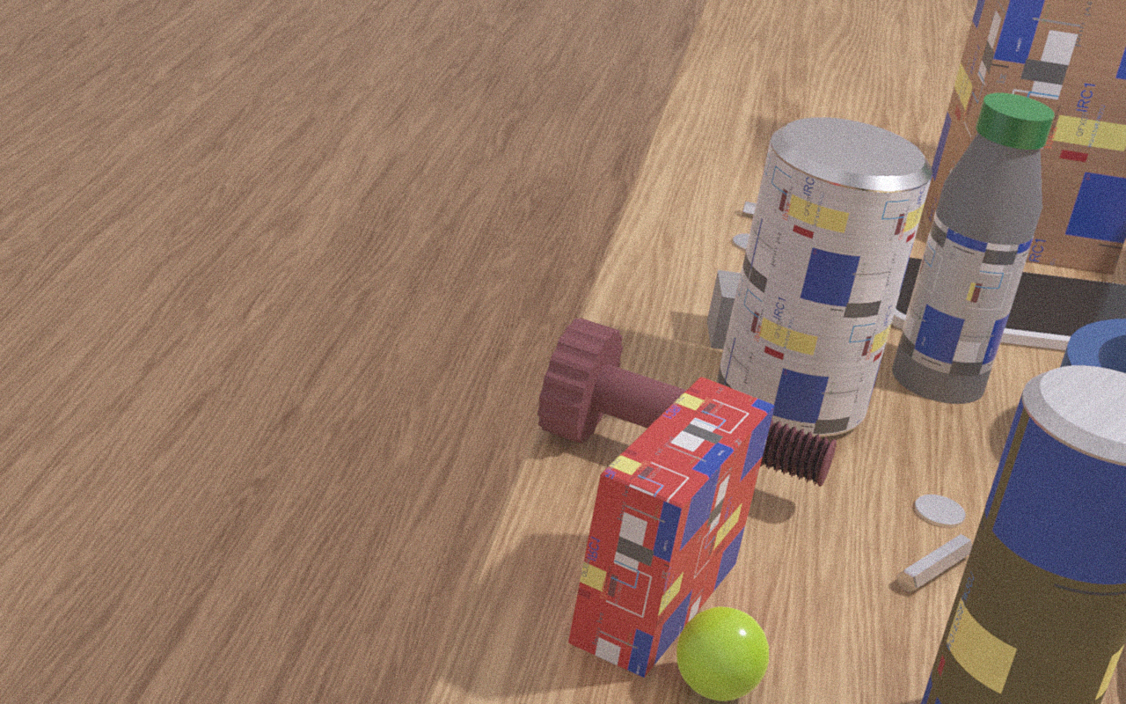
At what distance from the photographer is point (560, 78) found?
2880mm

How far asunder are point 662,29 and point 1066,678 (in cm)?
273.8

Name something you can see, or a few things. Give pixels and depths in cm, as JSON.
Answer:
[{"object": "box", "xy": [669, 524], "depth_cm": 55.2}, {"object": "can", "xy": [823, 270], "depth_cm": 68.9}]

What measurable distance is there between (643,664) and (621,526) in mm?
52

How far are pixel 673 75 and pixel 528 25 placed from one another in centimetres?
29.3

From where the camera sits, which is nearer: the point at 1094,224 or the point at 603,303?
the point at 603,303

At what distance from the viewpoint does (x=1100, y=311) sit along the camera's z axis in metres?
0.868

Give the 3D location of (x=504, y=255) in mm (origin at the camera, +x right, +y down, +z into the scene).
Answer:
(-77, -127, 2280)

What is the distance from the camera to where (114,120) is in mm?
2468

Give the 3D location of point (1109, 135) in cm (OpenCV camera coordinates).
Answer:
(28.0, -11.1, 89.0)

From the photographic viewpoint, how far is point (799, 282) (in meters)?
0.696

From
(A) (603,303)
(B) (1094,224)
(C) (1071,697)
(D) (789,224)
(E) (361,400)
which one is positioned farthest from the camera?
(E) (361,400)

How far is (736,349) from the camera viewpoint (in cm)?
73.0

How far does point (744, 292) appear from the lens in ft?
2.365

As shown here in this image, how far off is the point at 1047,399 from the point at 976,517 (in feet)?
0.649

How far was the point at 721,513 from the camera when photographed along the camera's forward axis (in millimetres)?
597

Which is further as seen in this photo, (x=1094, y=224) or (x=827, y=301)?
(x=1094, y=224)

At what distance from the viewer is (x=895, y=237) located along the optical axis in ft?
2.258
